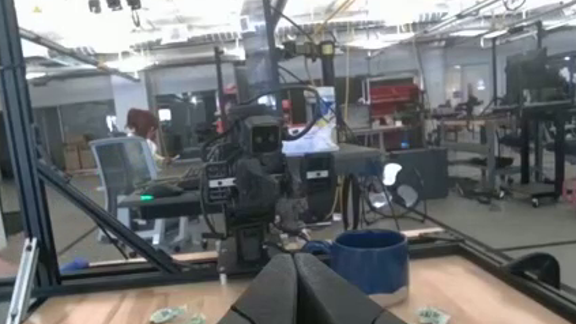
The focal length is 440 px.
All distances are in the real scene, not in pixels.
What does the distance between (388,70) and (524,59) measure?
1.196 metres

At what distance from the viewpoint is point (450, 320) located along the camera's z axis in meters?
0.535

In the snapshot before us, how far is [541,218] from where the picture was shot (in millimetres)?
3686

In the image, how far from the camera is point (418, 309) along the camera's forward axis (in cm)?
57.3

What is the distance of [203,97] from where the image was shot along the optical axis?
13.799 ft

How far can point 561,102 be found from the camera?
13.405ft

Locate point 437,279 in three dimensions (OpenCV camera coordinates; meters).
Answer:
(0.221, 0.176, 0.666)

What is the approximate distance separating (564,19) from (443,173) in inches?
74.12

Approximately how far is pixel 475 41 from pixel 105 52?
3.548m

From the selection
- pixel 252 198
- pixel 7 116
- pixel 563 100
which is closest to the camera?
pixel 252 198

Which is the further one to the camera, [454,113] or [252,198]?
[454,113]

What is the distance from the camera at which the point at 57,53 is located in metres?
3.943

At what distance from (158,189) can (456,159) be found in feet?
12.225

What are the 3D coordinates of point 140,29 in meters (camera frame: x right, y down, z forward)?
(-1.381, -1.235, 4.099)

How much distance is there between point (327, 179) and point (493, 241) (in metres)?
2.990

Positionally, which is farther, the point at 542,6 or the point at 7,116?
the point at 542,6

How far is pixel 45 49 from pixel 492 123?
4175mm

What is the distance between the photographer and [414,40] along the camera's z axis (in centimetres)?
444.5

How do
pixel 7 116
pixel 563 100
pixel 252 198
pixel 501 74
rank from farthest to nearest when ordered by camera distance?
pixel 501 74, pixel 563 100, pixel 7 116, pixel 252 198

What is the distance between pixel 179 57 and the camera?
4.235 meters

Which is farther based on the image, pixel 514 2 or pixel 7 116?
pixel 514 2

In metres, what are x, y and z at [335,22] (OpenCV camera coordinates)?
(0.433, -1.307, 4.311)

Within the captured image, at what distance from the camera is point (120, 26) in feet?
13.332
